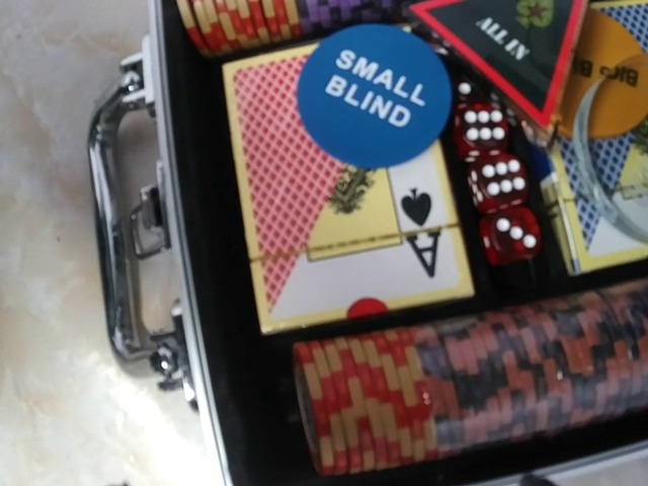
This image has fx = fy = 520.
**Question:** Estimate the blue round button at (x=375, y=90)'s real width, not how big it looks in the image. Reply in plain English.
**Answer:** A gripper closing on the blue round button at (x=375, y=90) needs an opening of about 4.8 centimetres.

